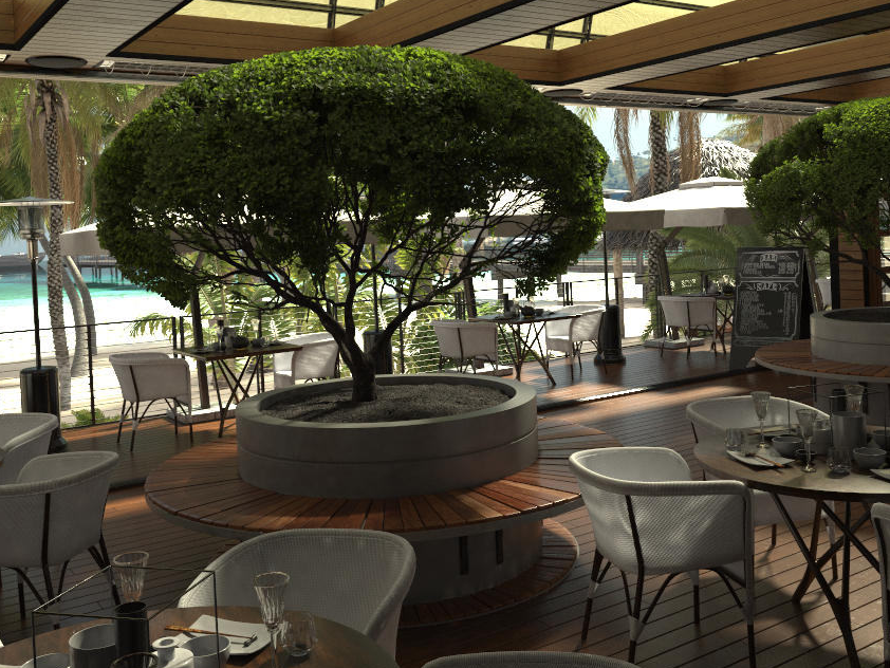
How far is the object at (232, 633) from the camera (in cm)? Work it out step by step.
Opposite edges: (179, 633), (265, 647)
True size: about 21.5 cm
Size in the image = sqrt((265 - 179)^2 + (647 - 633)^2) = 87 px
Focal length: about 940 px
Distance from the camera = focal length * true size / size in the image = 940 * 21.5 / 87 = 232.3 cm
